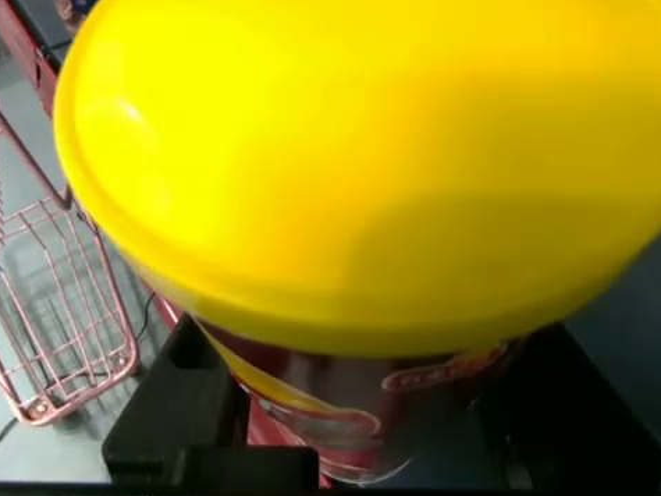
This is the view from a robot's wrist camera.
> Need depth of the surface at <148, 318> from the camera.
Estimated at 122.6 centimeters.
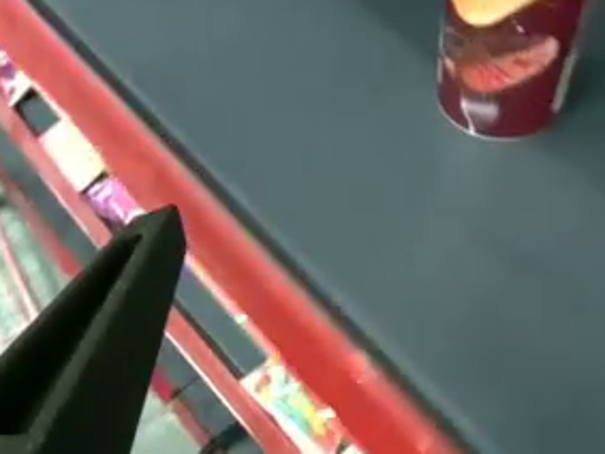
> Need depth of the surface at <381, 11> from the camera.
Estimated at 42.6 centimeters.
